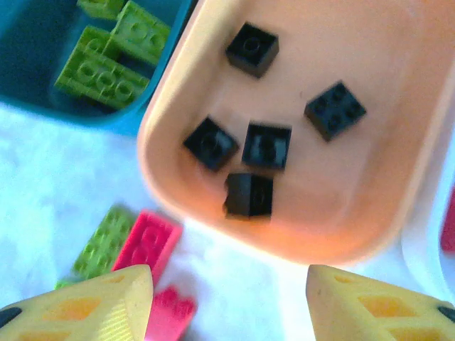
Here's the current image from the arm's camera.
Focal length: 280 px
From which side should air be blown at the orange tub @ <345, 192> to move it toward the photo's middle, left or right?

right

In a list sorted by decreasing x-coordinate, would an object exactly at the image centre come after or before the orange tub @ <345, 192>?

after

